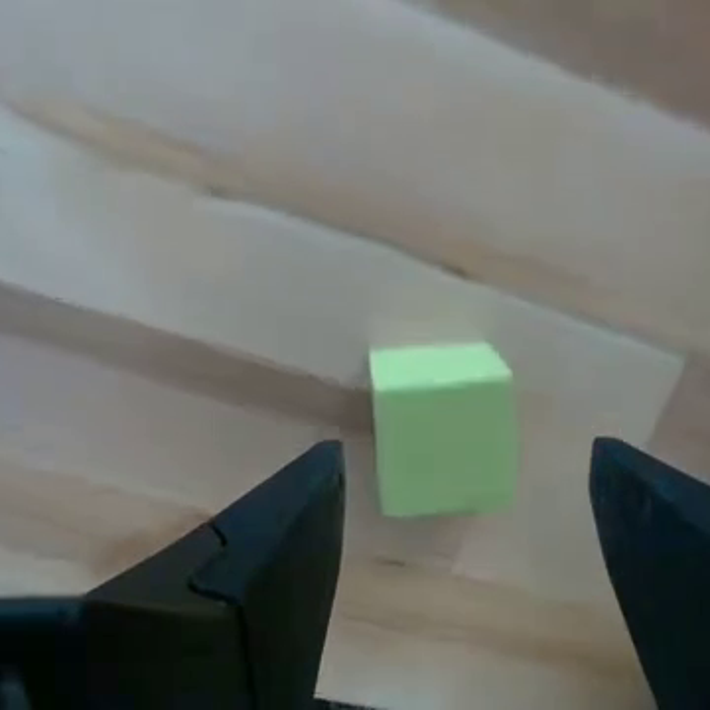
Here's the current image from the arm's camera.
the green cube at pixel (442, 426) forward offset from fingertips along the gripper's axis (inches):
1.1
